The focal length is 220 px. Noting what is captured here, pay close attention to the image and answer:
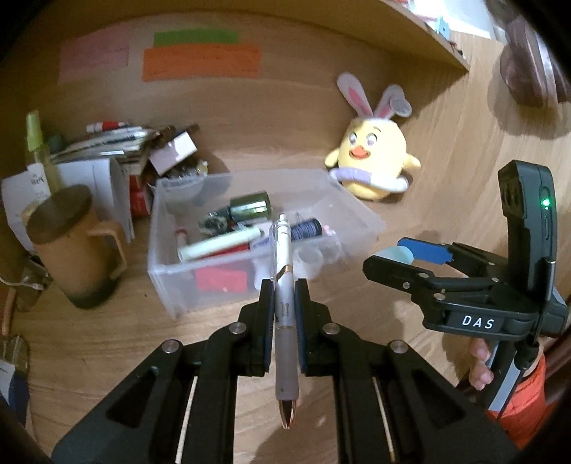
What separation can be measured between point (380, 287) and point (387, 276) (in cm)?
14.9

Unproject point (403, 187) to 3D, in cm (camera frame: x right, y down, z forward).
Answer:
(23.1, -8.3, 37.9)

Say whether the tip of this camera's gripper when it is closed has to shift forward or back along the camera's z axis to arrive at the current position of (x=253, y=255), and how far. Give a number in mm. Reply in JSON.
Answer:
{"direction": "forward", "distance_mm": 51}

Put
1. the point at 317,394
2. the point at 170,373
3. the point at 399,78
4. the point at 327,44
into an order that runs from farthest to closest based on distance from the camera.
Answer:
1. the point at 399,78
2. the point at 327,44
3. the point at 317,394
4. the point at 170,373

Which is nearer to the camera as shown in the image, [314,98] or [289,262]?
[289,262]

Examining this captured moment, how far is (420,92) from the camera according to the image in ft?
1.108

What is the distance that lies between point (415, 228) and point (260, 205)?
32.2 centimetres

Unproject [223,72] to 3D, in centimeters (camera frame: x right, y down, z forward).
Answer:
(-10.6, -27.4, 29.6)

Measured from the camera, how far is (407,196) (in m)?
0.448

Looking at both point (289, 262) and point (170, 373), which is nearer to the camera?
point (170, 373)

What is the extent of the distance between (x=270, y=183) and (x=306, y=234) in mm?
113

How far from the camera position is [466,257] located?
0.483 ft

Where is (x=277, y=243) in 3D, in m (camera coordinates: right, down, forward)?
(-0.005, 0.008, 0.146)

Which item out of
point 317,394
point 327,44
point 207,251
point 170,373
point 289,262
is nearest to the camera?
point 170,373

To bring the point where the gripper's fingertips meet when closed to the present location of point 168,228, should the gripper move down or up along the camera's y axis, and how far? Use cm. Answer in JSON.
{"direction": "up", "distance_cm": 3.8}

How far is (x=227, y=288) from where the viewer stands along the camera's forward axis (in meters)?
0.199

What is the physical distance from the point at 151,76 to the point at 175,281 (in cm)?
33.5

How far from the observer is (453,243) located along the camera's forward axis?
0.182 meters

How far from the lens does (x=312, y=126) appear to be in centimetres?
43.5

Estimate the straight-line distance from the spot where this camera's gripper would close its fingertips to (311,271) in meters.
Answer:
0.117

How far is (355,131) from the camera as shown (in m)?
0.397

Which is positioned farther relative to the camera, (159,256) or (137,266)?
(137,266)

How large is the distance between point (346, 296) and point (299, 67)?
16.06 inches

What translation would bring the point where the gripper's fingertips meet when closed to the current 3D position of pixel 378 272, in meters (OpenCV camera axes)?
(0.066, -0.006, 0.012)

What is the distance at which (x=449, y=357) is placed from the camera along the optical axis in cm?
18.1

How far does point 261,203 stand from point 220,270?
0.455ft

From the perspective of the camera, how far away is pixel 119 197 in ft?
0.719
